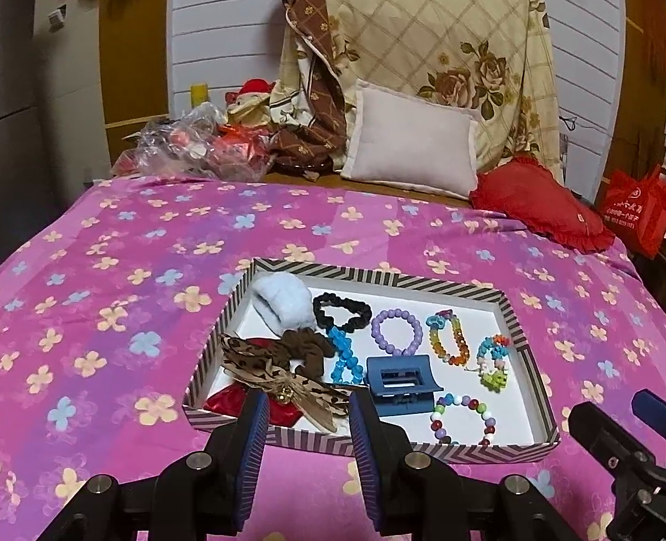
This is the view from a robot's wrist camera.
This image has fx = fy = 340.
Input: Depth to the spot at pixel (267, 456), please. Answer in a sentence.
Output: The spot at pixel (267, 456) lies at roughly 23.5 cm from the camera.
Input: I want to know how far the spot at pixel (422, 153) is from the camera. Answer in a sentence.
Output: The camera sees the spot at pixel (422, 153) at a depth of 90.8 cm.
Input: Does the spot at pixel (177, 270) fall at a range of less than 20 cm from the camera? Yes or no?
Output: no
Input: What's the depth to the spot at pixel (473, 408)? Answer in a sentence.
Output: The range from the camera to the spot at pixel (473, 408) is 28.6 cm.
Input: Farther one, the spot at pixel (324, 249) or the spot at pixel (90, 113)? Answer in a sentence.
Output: Looking at the spot at pixel (324, 249) and the spot at pixel (90, 113), the one further back is the spot at pixel (90, 113).
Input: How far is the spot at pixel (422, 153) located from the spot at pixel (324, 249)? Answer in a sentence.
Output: A straight line from the spot at pixel (422, 153) to the spot at pixel (324, 249) would be 58.5 cm long.
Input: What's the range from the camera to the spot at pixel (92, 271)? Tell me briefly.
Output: The depth of the spot at pixel (92, 271) is 43.1 cm.
